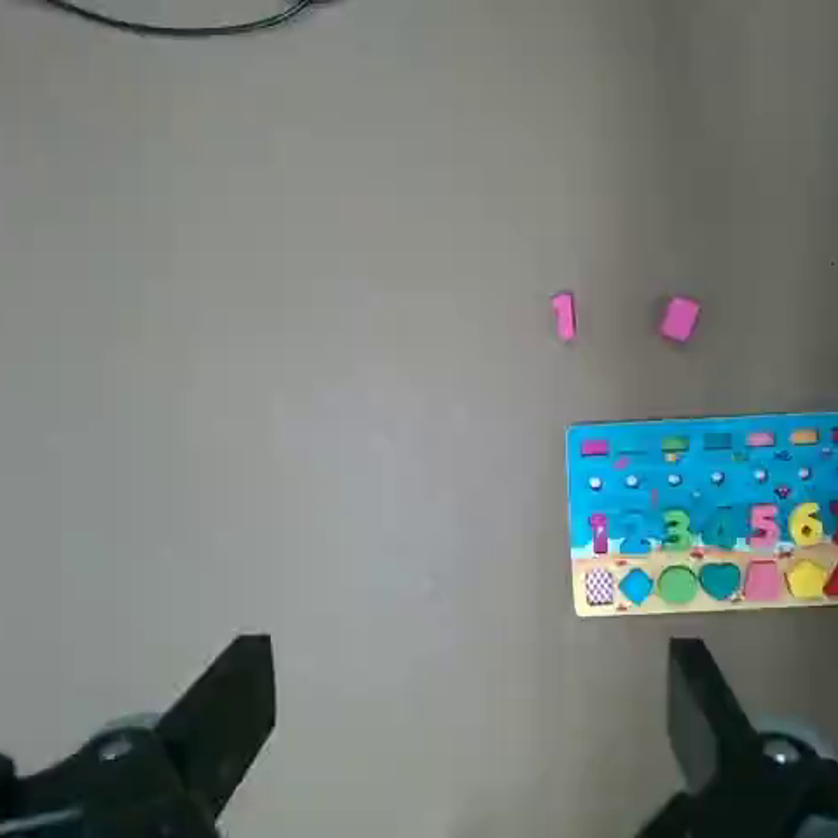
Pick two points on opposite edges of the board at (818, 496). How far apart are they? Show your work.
True size: about 17.8 cm
Opposite edges: (815, 414), (824, 604)
Apparent size = sqrt((824 - 815)^2 + (604 - 414)^2) = 190 px
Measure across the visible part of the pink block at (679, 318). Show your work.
True size: about 3.7 cm
Opposite edges: (673, 340), (686, 298)
Apparent size = sqrt((686 - 673)^2 + (340 - 298)^2) = 44 px
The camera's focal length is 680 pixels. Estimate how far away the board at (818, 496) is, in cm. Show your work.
Distance from the camera = focal length * true size / apparent size = 680 * 17.8 / 190 = 63.7 cm
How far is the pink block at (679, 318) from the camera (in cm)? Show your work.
Distance from the camera = focal length * true size / apparent size = 680 * 3.7 / 44 = 57.2 cm
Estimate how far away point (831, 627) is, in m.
0.63
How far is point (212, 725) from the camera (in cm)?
11.2
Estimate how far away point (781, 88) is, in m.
0.57
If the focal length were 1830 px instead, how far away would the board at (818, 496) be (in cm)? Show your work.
Distance from the camera = focal length * true size / apparent size = 1830 * 17.8 / 190 = 171.4 cm
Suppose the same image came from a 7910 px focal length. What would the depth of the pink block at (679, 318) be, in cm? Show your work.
Distance from the camera = focal length * true size / apparent size = 7910 * 3.7 / 44 = 665.2 cm
